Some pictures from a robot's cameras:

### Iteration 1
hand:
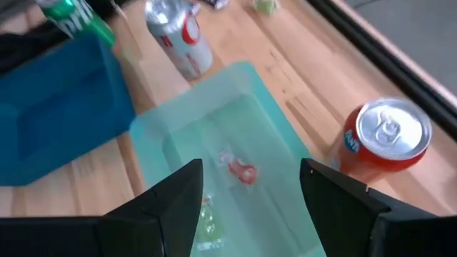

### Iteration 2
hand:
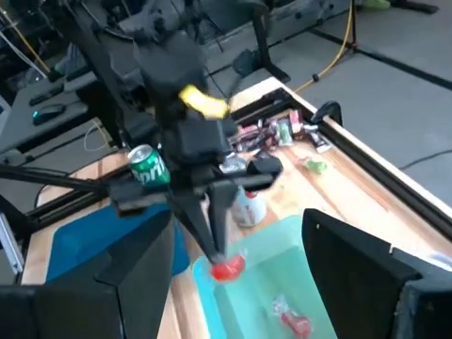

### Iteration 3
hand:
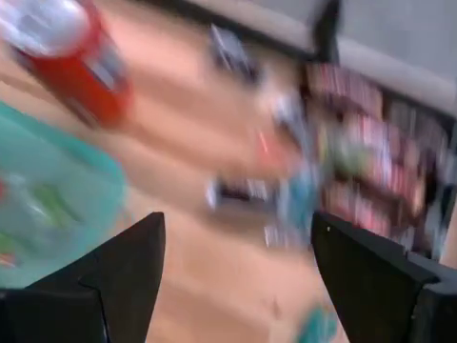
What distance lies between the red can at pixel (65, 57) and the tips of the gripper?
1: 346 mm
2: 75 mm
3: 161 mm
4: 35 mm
3
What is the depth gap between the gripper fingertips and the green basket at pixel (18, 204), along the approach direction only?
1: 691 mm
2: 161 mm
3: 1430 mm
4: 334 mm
2
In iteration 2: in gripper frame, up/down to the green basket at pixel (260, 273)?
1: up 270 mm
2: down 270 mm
2
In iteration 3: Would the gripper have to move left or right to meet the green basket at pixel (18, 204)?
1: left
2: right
1
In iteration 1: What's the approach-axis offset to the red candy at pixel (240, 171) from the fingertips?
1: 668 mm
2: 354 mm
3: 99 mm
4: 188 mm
4
